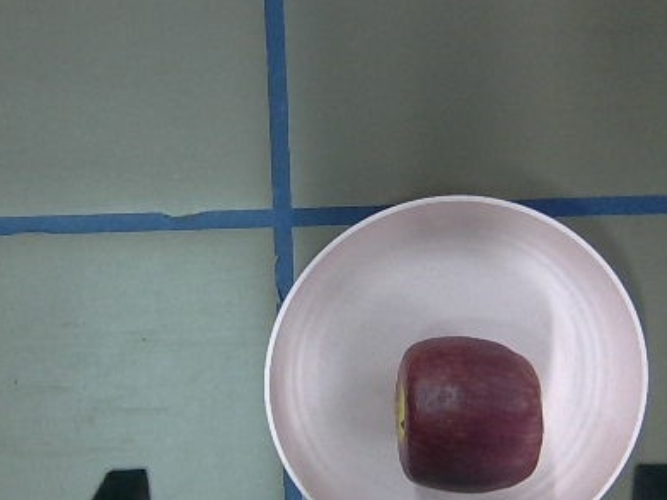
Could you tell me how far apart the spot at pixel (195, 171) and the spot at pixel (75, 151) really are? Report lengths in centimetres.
6.4cm
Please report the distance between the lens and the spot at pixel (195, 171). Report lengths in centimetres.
42.7cm
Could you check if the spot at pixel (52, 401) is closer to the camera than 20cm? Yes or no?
no
